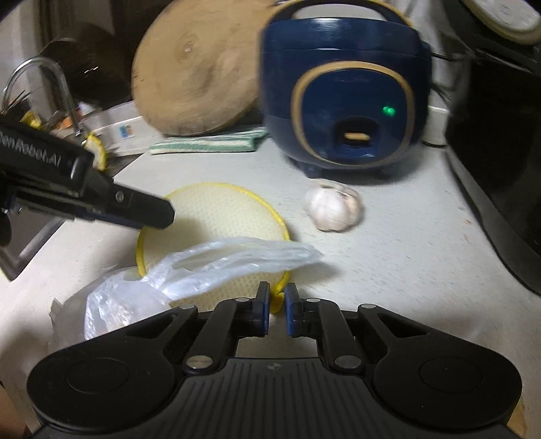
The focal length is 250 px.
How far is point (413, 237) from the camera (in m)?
0.208
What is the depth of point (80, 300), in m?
0.188
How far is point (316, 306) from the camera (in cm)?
9.4
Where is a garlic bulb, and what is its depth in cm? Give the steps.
Location: (333, 206)
Edges: (305, 205), (362, 207)
Span in the image = sqrt((362 - 305)**2 + (207 - 205)**2) = 57 px
Physical span ~ 5.2 cm
Distance = focal length * physical span / span in the image = 250 * 5.2 / 57 = 22.8 cm
